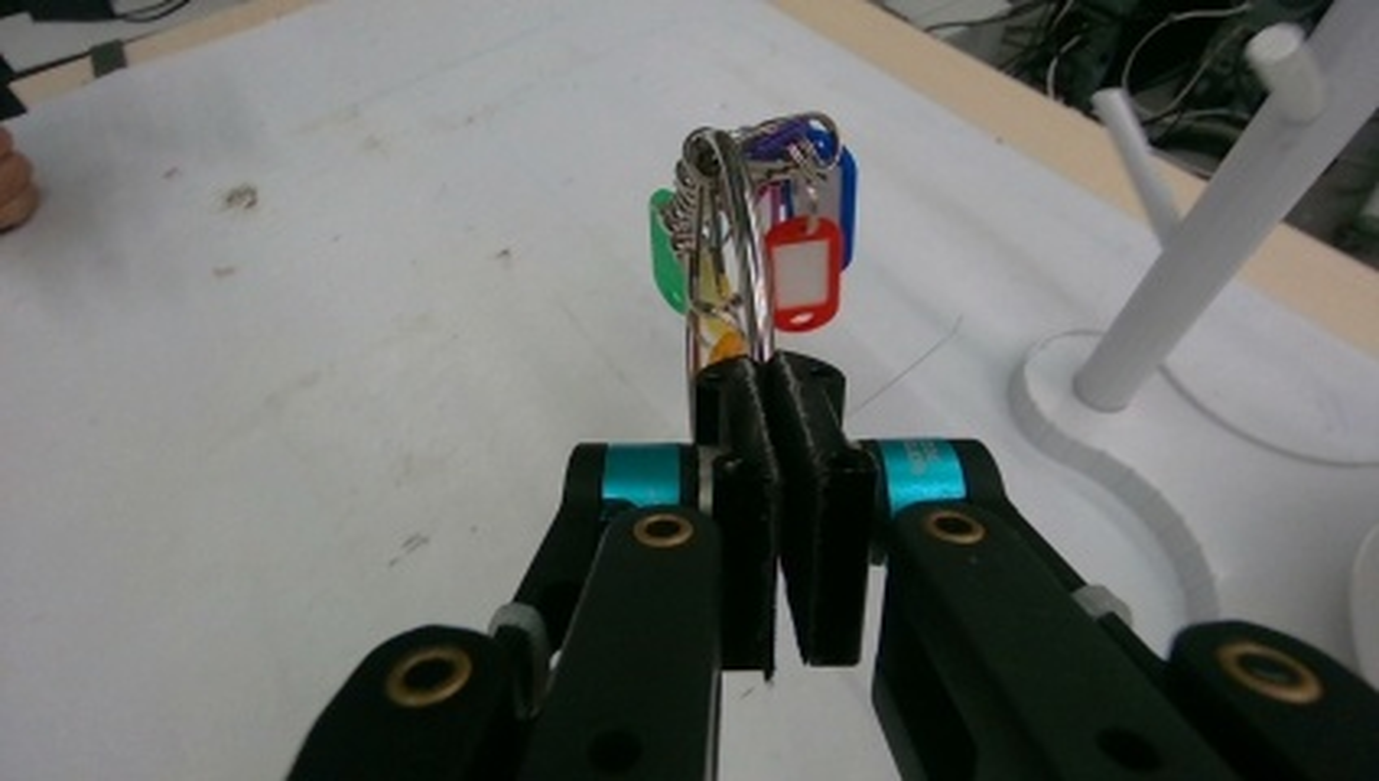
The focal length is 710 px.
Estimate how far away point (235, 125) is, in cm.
40.7
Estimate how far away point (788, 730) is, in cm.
21.3
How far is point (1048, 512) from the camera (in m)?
0.25
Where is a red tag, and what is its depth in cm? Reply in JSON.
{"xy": [808, 235], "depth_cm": 17.4}
